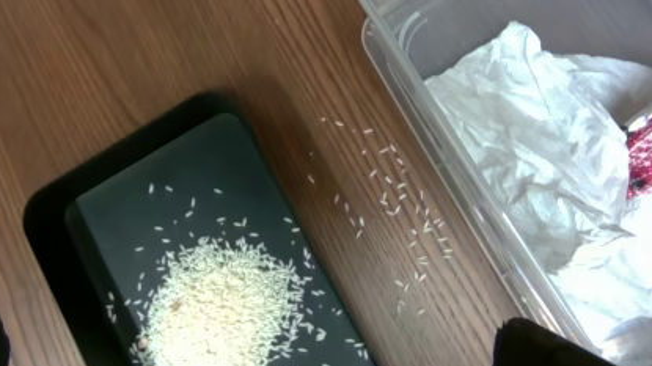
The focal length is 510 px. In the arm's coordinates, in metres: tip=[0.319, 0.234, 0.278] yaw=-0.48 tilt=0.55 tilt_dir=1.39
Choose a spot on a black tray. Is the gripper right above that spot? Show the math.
Black tray: at (96, 212)
Where the gripper would land: (319, 231)
Gap right in the image ≈ -0.178 m
Gap up in the image ≈ 0.010 m
Image right, in the arm's axes = (cos(yaw), sin(yaw)) = (cos(-0.48), sin(-0.48)) = (0.887, -0.462)
Image up, in the arm's axes = (-sin(yaw), cos(yaw)) = (0.462, 0.887)
Move = gap right * image right + gap up * image up = -0.178 * (0.887, -0.462) + 0.010 * (0.462, 0.887) = (-0.153, 0.091) m
New position = tip + move = (0.319, 0.234) + (-0.153, 0.091) = (0.166, 0.325) m
Length of the move = sqrt((-0.153)^2 + 0.091^2) = 0.178 m
Lined up (within 0.02 m)? 0.178 >= 0.02, so no
